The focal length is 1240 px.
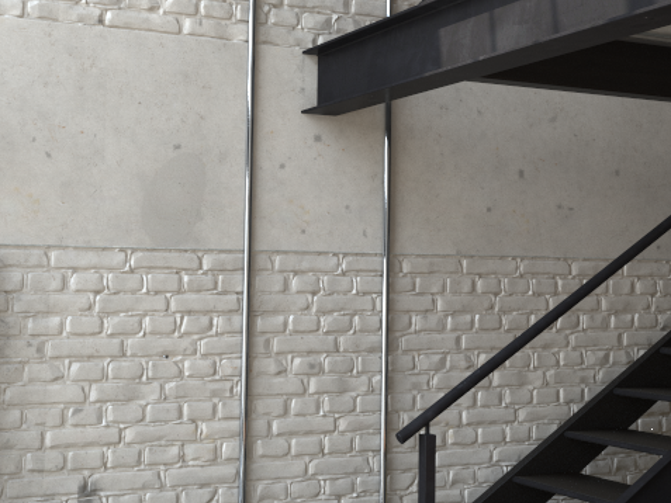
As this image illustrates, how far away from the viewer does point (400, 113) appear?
16.3 ft

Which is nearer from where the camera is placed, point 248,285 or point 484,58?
point 484,58

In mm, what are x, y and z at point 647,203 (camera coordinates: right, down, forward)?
(1396, -216, 5466)

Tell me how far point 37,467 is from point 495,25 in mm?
2165

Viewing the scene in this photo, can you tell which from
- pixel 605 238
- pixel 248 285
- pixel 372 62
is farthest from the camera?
pixel 605 238

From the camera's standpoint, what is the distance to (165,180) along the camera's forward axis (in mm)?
4569

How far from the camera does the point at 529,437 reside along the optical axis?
5.19 metres

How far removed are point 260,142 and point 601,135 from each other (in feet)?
5.20

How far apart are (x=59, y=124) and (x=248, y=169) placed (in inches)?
27.3

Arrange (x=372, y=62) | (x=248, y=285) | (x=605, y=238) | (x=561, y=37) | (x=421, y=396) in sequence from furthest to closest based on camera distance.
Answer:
(x=605, y=238)
(x=421, y=396)
(x=248, y=285)
(x=372, y=62)
(x=561, y=37)

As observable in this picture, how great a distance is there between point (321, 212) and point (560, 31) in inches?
67.3

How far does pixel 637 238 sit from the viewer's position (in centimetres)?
544

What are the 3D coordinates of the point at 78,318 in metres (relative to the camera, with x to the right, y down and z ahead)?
(-0.89, 0.23, 4.44)

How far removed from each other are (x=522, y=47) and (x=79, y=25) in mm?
1797

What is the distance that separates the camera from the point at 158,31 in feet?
15.0

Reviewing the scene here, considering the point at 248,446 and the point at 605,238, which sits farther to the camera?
the point at 605,238

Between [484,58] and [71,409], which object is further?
[71,409]

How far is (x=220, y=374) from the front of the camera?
15.2 ft

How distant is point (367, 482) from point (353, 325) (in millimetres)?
612

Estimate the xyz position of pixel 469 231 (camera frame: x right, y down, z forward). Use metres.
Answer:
(0.55, -0.08, 5.08)

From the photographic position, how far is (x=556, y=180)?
5.27 metres

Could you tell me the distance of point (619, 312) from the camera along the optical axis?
5.40 metres

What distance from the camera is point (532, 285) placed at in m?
5.21
